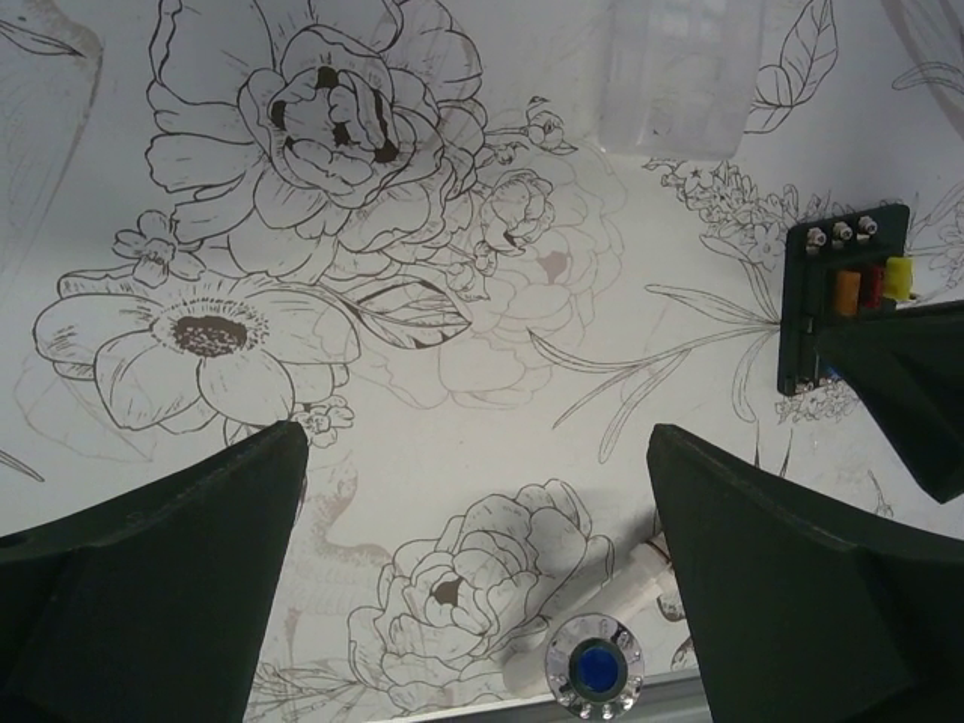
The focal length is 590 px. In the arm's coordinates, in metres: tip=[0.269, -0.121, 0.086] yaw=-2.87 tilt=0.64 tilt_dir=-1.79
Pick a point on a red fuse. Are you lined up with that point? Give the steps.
Red fuse: pixel (871, 279)
Where the gripper would land, going straight down: (393, 345)
Error right in the picture ≈ 0.210 m
Error up in the picture ≈ 0.017 m
Picture right, in the arm's axes = (cos(yaw), sin(yaw)) = (cos(-2.87), sin(-2.87)) = (-0.963, -0.268)
Picture up, in the arm's axes = (-sin(yaw), cos(yaw)) = (0.268, -0.963)
Move = error right * picture right + error up * picture up = 0.210 * (-0.963, -0.268) + 0.017 * (0.268, -0.963) = (-0.198, -0.073) m
Goal = tip + move = (0.269, -0.121) + (-0.198, -0.073) = (0.071, -0.194) m
Distance to move = sqrt((-0.198)^2 + (-0.073)^2) = 0.211 m
Lined up (within 0.02 m)? 0.211 >= 0.02, so no
